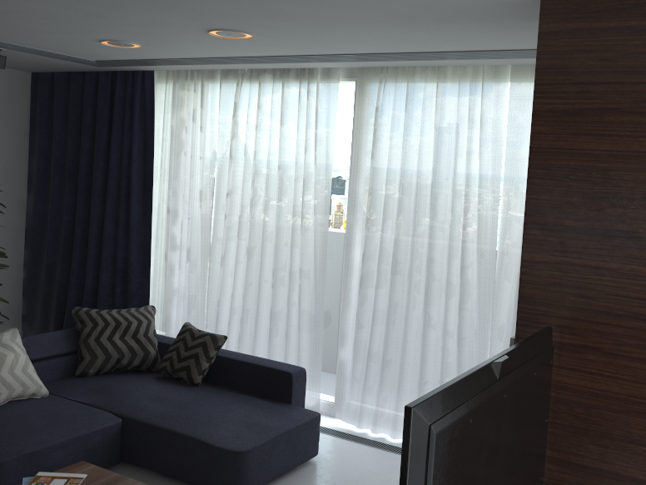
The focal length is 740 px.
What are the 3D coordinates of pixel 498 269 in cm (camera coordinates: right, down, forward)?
(112, 17, 466)

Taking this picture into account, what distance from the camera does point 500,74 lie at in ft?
15.1

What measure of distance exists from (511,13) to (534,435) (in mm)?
1761

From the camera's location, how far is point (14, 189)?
6941 mm

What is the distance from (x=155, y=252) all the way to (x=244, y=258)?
91cm

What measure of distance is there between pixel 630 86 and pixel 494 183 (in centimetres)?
202

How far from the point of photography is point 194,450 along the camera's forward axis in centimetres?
417

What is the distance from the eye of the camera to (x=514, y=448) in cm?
233

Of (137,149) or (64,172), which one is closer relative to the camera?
(137,149)

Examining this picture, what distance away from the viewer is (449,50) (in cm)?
414

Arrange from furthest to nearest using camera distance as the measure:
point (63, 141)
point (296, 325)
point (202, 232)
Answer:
point (63, 141) → point (202, 232) → point (296, 325)

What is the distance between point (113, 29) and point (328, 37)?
1.27 meters

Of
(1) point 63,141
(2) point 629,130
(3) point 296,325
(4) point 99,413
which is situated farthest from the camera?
(1) point 63,141

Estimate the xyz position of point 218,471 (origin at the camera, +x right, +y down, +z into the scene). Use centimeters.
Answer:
(-56, 123, 408)

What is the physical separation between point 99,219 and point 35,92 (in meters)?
1.46

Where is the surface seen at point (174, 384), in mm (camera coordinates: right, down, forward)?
(-988, 943, 5012)

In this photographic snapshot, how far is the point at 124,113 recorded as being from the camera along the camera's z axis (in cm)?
635

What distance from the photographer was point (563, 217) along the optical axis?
9.14 feet

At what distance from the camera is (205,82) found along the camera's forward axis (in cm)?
593

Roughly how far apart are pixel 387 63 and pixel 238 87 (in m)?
1.42

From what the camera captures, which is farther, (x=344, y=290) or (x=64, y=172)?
(x=64, y=172)

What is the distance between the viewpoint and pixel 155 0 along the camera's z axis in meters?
3.39

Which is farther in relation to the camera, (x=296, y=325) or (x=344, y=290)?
(x=296, y=325)
